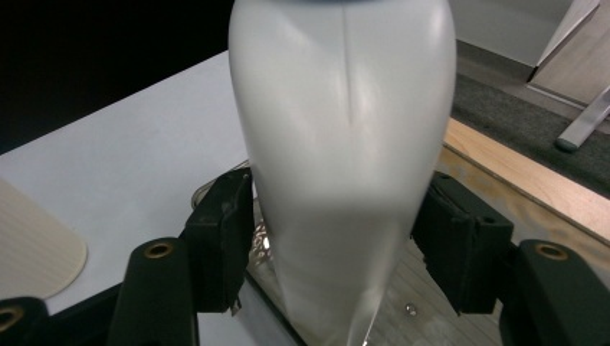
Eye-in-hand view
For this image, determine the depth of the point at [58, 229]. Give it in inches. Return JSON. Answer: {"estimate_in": 9.3}
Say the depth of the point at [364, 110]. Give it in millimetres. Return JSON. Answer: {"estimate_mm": 66}
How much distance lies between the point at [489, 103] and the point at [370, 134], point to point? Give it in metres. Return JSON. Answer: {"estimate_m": 1.463}
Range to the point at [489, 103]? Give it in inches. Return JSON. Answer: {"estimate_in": 50.7}
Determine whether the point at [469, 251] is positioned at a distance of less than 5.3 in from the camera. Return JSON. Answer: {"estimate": true}
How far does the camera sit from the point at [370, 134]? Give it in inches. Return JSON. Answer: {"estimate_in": 2.6}
